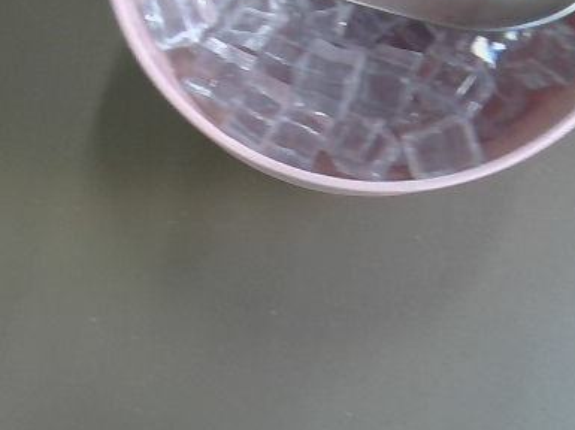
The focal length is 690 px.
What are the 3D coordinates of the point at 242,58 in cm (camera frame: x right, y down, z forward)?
(-1.9, -6.5, 29.2)

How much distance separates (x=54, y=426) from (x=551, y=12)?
26.8 cm

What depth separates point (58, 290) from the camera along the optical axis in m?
0.318

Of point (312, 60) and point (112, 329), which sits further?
point (112, 329)

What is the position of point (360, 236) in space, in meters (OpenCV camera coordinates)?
(0.034, 0.010, 0.327)

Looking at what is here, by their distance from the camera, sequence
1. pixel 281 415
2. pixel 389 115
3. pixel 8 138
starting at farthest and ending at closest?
pixel 8 138
pixel 281 415
pixel 389 115

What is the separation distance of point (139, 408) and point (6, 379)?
63 millimetres

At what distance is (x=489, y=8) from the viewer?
0.261 metres

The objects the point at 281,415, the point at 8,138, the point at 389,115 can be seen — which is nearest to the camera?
the point at 389,115

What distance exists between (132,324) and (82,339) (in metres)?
0.024

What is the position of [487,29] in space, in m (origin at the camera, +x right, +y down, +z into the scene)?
(0.076, -0.070, 0.271)

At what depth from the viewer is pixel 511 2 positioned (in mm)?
257

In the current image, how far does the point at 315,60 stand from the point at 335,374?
139 mm

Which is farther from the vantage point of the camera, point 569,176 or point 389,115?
point 569,176

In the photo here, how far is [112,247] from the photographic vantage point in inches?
12.72

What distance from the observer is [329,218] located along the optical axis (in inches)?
12.94

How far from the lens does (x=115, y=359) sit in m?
0.313

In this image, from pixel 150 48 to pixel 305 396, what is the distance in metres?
0.165

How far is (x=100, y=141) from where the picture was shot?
1.095 ft

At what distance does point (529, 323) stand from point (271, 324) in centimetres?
12.0

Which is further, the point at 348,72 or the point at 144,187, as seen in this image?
the point at 144,187

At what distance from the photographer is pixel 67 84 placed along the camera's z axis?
1.113 feet

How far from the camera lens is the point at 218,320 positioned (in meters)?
0.318
